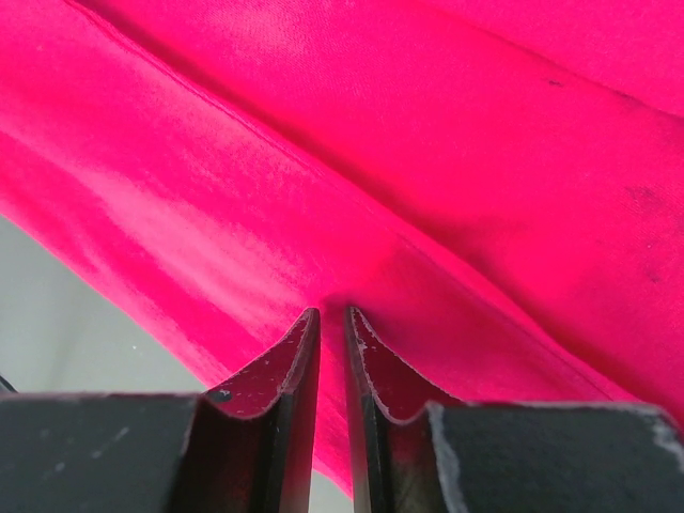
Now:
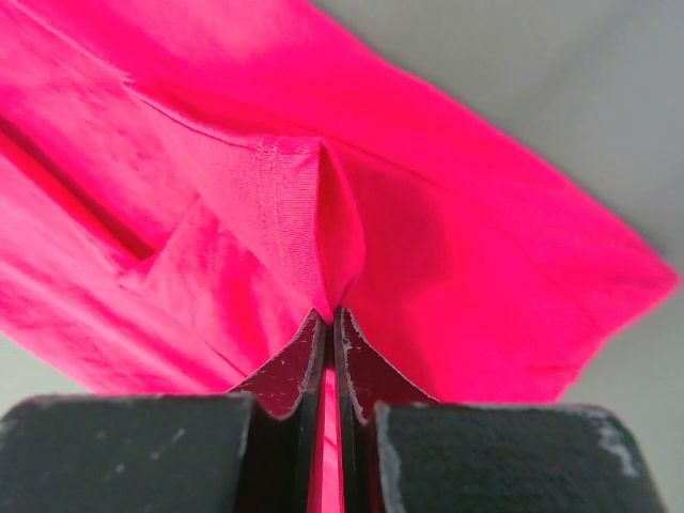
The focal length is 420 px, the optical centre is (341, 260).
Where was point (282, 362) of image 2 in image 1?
on the gripper
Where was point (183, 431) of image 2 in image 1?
on the gripper
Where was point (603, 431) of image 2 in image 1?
on the gripper
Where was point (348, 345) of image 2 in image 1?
on the gripper
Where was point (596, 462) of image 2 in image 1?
on the gripper
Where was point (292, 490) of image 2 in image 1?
on the gripper
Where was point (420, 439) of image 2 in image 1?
on the gripper
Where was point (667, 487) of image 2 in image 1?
out of view
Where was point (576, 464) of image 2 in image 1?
on the gripper
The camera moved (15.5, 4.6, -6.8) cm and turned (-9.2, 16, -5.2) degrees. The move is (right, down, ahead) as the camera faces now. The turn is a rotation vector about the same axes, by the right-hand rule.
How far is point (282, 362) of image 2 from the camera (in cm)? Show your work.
Match in image 1: it moves with the camera, so can't triangulate
Depth by eye ~ 9.4 cm
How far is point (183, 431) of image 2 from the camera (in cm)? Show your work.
Match in image 1: it moves with the camera, so can't triangulate
Depth by eye ~ 3.2 cm
